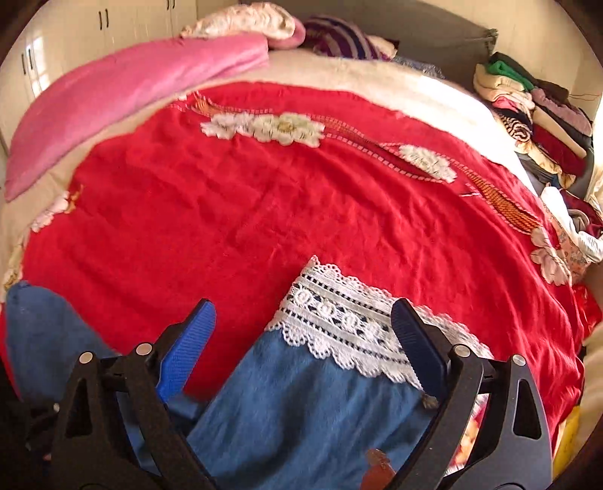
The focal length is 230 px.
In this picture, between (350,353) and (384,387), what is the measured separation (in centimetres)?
3.5

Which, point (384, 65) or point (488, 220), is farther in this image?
point (384, 65)

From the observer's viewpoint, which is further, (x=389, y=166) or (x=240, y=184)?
(x=389, y=166)

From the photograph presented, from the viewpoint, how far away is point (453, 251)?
0.21 m

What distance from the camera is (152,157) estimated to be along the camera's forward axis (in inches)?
10.20

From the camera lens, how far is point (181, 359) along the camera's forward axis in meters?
0.07

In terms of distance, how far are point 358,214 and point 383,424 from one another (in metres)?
0.19

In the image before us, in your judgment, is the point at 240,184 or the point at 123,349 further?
the point at 240,184

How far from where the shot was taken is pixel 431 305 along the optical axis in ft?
0.59

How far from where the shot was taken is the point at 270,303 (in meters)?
0.17

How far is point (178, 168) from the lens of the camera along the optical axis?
0.817 ft

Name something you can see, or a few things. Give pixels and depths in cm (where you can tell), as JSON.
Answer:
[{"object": "pink quilt", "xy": [112, 101]}, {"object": "pant leg", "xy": [301, 406], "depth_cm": 11.4}]

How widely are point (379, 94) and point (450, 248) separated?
0.55m

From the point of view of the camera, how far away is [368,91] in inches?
21.88

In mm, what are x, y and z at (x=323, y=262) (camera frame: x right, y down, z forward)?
(19, 19, 196)

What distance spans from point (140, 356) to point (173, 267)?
135 mm

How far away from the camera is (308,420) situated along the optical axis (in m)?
0.11

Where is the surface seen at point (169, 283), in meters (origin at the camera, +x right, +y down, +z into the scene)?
(-0.112, 0.037, 0.174)
